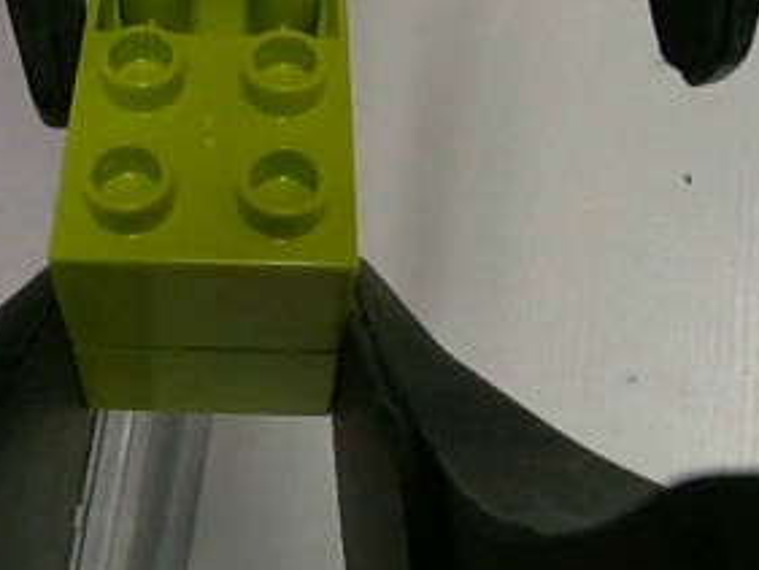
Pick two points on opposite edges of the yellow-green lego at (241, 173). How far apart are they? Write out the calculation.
True size ≈ 3.1 cm
Edge pixels: (63, 167), (352, 178)
Size in pixels = √((352 − 63)² + (178 − 167)²) = 289 px
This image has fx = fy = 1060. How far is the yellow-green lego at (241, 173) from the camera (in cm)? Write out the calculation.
Distance = focal length × true size / size in pixels = 1060 × 3.1 / 289 = 11.4 cm
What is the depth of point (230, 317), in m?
0.12
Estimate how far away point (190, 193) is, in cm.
11.3
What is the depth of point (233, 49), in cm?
12.4
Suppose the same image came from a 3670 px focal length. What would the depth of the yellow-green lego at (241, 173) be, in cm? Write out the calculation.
Distance = focal length × true size / size in pixels = 3670 × 3.1 / 289 = 39.4 cm
